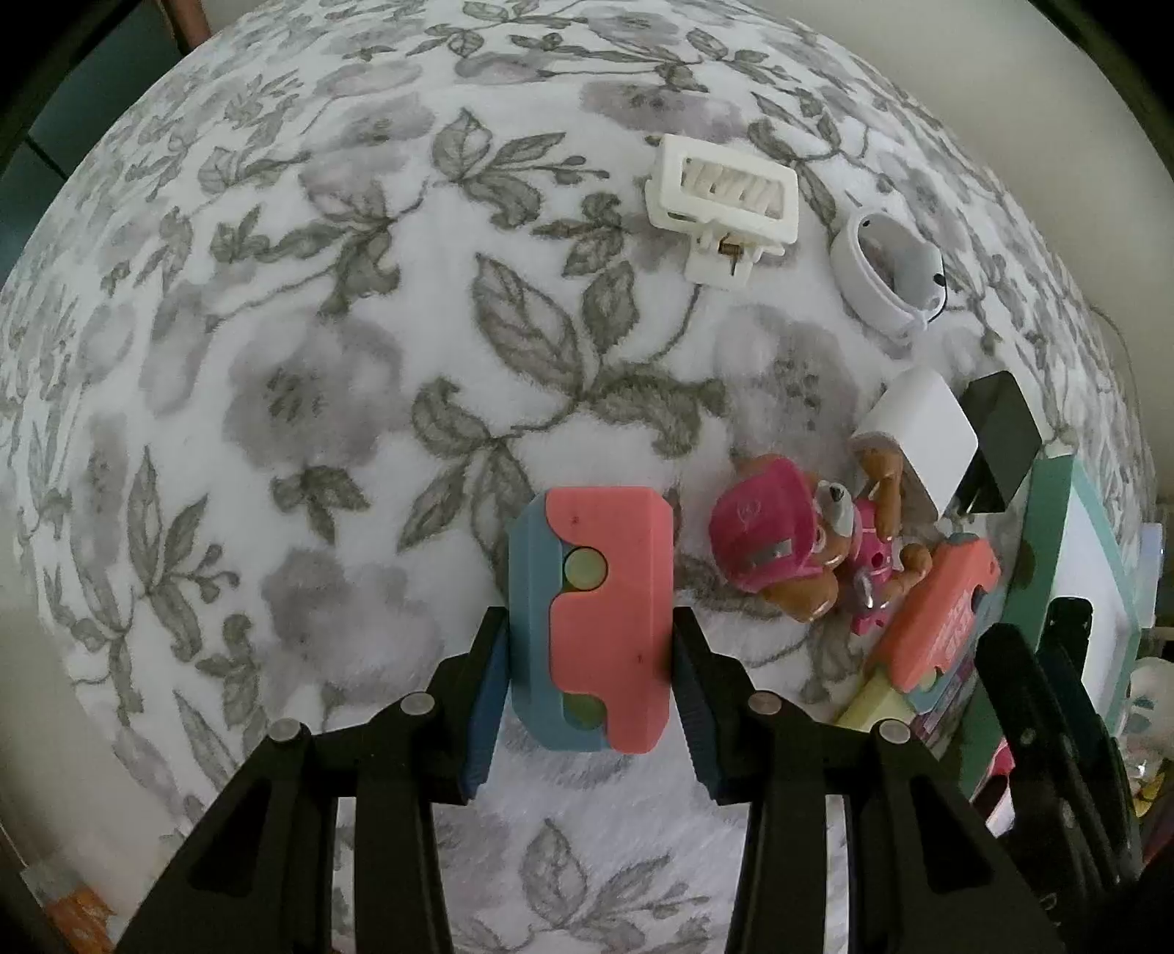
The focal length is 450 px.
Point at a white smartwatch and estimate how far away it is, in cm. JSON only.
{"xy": [892, 272], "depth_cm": 15.2}
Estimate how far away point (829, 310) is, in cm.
14.5
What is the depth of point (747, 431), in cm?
13.7
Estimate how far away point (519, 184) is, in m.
0.14
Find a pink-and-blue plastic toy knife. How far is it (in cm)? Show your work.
Pixel: (595, 610)
Endpoints: (509, 621), (672, 621)
Apparent size = 672 − 509 = 163 px
True size ≈ 4.1 cm
Depth = focal length × true size ÷ apparent size = 450 × 4.1 ÷ 163 = 11.3 cm
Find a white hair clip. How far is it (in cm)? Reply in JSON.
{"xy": [723, 202], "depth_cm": 12.2}
